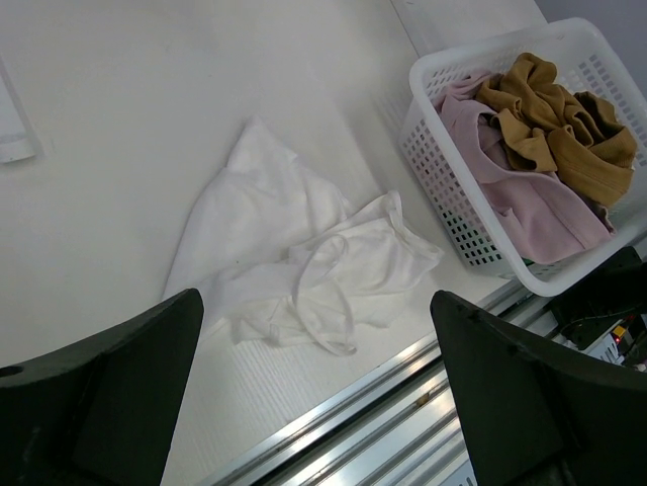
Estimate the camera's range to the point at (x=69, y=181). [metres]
0.341 m

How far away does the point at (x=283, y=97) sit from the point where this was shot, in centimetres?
44.2 cm

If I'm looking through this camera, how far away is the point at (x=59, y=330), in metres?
0.310 m

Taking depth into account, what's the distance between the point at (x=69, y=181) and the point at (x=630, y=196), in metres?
0.655 m

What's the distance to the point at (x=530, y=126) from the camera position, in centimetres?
41.5 cm

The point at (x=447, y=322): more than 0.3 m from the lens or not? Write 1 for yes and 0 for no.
0

